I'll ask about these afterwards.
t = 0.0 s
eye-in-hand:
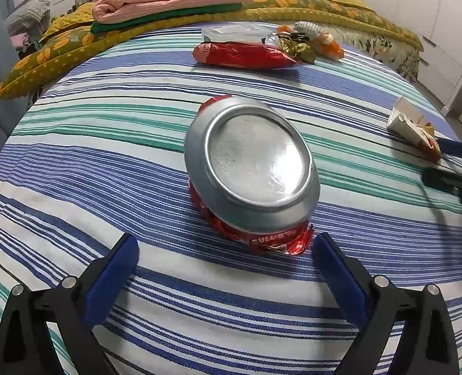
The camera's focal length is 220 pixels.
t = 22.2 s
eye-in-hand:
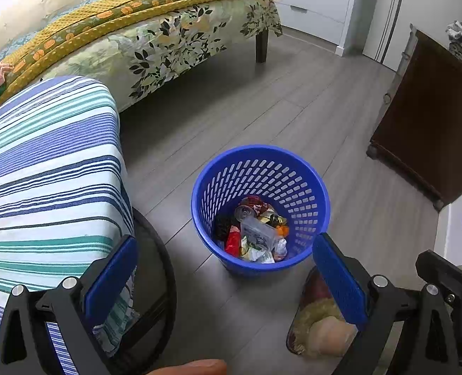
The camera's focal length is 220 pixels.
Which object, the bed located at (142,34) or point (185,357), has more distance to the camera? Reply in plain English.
The bed located at (142,34) is further.
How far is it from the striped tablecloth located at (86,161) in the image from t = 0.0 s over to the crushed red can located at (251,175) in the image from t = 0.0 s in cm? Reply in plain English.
Around 14.1 cm, point to point.
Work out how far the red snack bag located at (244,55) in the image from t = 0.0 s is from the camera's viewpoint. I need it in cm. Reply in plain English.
About 20.6 cm.
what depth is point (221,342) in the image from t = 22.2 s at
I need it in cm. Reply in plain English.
Point (221,342) in the image from t = 22.2 s sits about 45.0 cm away.
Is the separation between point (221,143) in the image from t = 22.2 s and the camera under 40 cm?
No.
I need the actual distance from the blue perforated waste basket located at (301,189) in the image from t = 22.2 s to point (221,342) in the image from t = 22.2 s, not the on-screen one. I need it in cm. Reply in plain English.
Approximately 43.2 cm.
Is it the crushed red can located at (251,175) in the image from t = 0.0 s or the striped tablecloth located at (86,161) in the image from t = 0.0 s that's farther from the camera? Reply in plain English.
I think the striped tablecloth.
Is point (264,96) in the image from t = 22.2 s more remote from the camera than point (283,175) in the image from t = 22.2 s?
Yes.
